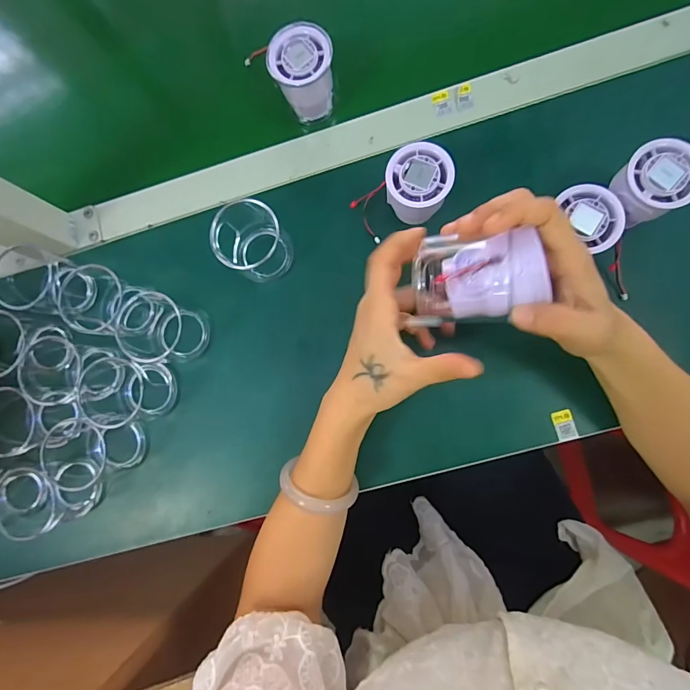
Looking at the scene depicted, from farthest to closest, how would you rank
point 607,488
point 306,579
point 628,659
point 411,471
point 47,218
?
point 607,488
point 47,218
point 411,471
point 306,579
point 628,659

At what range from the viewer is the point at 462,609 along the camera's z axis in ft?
1.175

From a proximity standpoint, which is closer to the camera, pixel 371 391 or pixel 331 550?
pixel 371 391

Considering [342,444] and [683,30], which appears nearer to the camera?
[342,444]

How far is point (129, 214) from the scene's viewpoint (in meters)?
0.399

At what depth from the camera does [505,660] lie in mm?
233

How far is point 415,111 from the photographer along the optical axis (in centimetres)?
37.3

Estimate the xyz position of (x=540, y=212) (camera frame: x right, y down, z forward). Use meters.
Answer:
(0.106, -0.072, 0.214)

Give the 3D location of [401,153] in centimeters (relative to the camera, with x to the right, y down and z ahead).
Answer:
(4.5, -15.3, 31.4)

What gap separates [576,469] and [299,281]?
0.846 meters

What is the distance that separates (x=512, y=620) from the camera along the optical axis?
10.48 inches

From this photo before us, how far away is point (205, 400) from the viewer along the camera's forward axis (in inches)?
14.90

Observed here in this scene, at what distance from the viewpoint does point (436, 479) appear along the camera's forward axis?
593 millimetres

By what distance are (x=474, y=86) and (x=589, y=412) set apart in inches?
12.30

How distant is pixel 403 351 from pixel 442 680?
0.197 meters

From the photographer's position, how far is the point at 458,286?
23.7 cm

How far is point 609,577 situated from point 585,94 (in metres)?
0.452

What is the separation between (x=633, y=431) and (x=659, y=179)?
19.2 centimetres

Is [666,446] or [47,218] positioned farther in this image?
[47,218]

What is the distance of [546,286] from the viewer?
0.734ft

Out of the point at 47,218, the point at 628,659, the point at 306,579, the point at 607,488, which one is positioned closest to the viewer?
the point at 628,659

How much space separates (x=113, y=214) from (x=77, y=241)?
0.156 feet

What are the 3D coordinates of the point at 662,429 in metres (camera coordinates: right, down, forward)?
(0.246, 0.065, 0.305)
